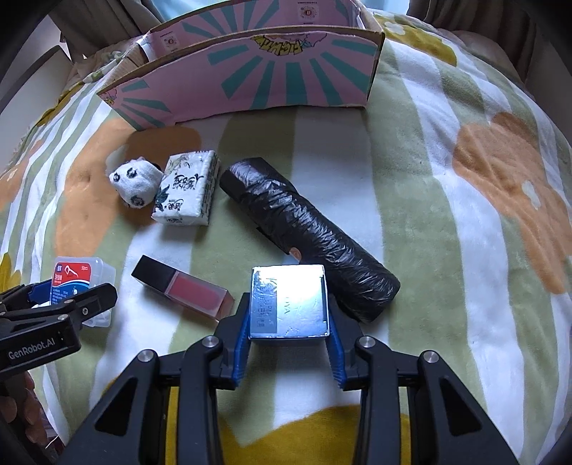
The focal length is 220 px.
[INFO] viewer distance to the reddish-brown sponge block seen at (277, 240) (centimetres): Not in the image.
[INFO] the shiny silver box physical width (centimetres): 4
[INFO] pink cardboard box pixel: (271, 78)
[INFO] lip gloss in frame: True.
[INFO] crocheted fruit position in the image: Can't see any crocheted fruit.
